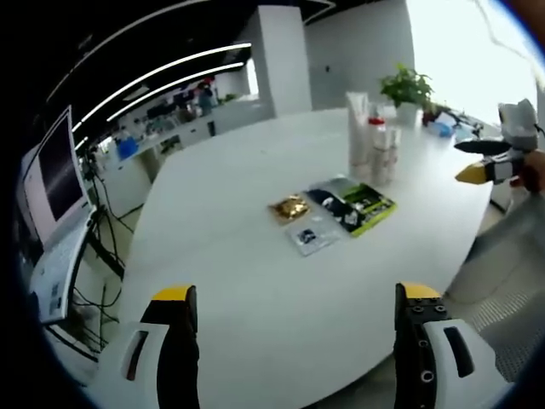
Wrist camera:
Q: will need to grip the gold packet seen at (292, 208), how wide is it
[A] 2.5 inches [B] 0.3 inches [C] 0.6 inches [D] 1.3 inches
A: [A]
Q: how far away is the gold packet seen at (292, 208) from the camera in this shot
[A] 13.0 inches [B] 24.1 inches
A: [A]
Q: From this vantage point, how far off is the potted plant seen at (407, 89)?
[A] 111.5 inches [B] 25.9 inches [C] 42.1 inches [D] 68.5 inches
A: [B]
Q: dist the gold packet seen at (292, 208) to the potted plant seen at (407, 89)?
[A] 37.6 inches [B] 23.3 inches
A: [A]
